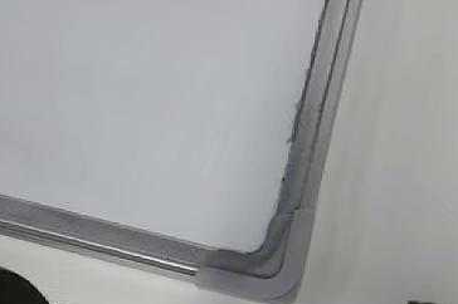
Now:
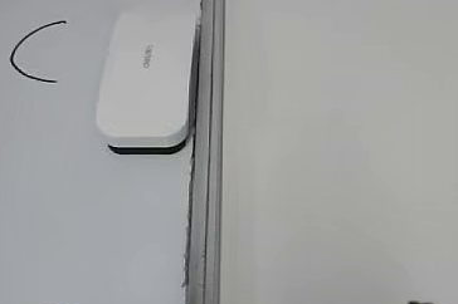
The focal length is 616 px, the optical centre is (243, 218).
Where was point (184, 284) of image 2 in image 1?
[290, 140]
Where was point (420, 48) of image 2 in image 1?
out of view
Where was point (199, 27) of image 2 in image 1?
out of view
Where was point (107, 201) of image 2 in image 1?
[221, 12]
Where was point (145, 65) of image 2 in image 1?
out of view
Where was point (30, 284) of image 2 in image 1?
[121, 95]
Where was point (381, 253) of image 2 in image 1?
out of view
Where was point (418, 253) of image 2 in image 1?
out of view
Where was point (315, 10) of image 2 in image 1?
out of view
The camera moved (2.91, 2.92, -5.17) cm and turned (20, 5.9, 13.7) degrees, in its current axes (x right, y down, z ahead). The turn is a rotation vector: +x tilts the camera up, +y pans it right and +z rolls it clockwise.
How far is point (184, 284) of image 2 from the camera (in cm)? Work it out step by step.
Match in image 1: (290, 140)
Lens distortion: small
With the camera's turn undone = (290, 140) rotated by (-20, -5.9, -13.7) degrees = (233, 354)
Parallax in y = 354 − 284 = 70 px
Pixels from centre = 354 − 218 = 136 px
Depth = (focal length × move down − pixels from centre × move ahead) / parallax = (616 × 2.92 − 136 × (-5.17)) / 70 = (1798.72 − (-703.12)) / 70 = 2501.84 / 70 = 35.7 cm
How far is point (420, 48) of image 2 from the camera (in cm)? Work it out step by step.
Match in image 1: out of view, so can't triangulate
Estimated depth ≈ 48.9 cm
